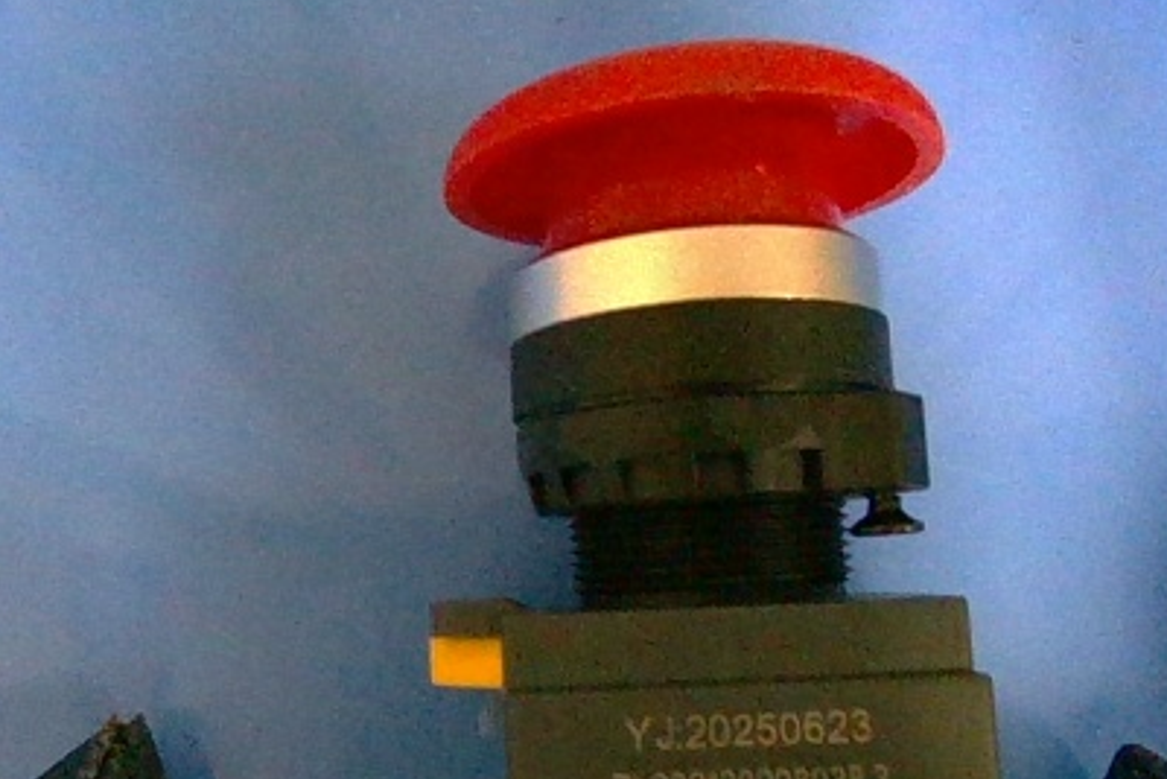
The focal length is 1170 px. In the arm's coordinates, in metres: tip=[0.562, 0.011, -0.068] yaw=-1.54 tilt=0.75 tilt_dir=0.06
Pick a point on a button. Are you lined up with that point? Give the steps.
Button: pixel (722, 646)
Going straight down, the gripper lands at: (605, 735)
Error right in the image ~ 0.005 m
Error up in the image ~ 0.005 m
Image right, in the arm's axes = (cos(yaw), sin(yaw)) = (cos(-1.54), sin(-1.54)) = (0.031, -1.000)
Image up, in the arm's axes = (-sin(yaw), cos(yaw)) = (1.000, 0.031)
Move = error right * image right + error up * image up = 0.005 * (0.031, -1.000) + 0.005 * (1.000, 0.031) = (0.005, -0.005) m
New position = tip + move = (0.562, 0.011) + (0.005, -0.005) = (0.567, 0.006) m
Distance to move = sqrt(0.005**2 + (-0.005)**2) = 0.007 m
Lined up (within 0.02 m)? 0.007 < 0.02, so yes
